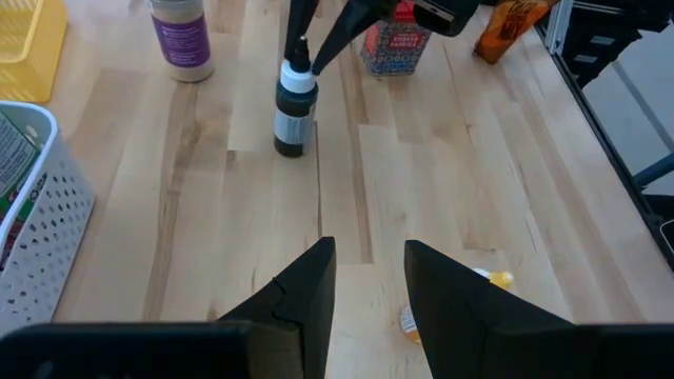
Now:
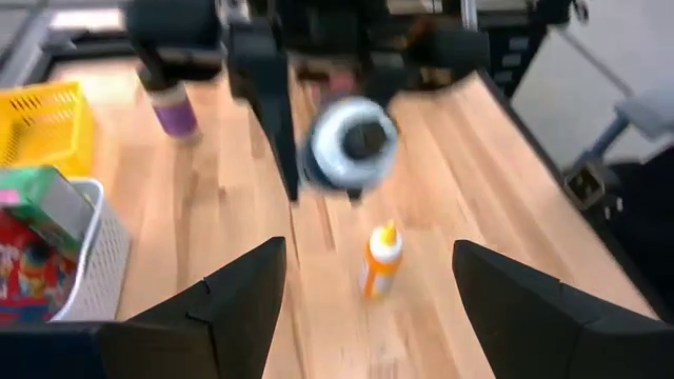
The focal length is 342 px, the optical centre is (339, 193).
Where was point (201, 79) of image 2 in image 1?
out of view
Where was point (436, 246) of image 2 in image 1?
hidden
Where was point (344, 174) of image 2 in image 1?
moved
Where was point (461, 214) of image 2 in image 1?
[530, 237]
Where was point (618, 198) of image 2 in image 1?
out of view
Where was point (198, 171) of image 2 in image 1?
[202, 121]
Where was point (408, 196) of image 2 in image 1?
[468, 203]
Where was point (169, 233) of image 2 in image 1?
[151, 199]
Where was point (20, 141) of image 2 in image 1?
out of view
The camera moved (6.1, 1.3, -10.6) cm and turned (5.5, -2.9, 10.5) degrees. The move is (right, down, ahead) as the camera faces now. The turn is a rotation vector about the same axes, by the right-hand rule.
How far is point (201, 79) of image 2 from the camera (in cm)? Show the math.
In image 1: out of view, so can't triangulate
Depth ≈ 19.6 cm
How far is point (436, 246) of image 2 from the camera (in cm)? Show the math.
In image 1: hidden, so can't triangulate
Depth ≈ 39.8 cm
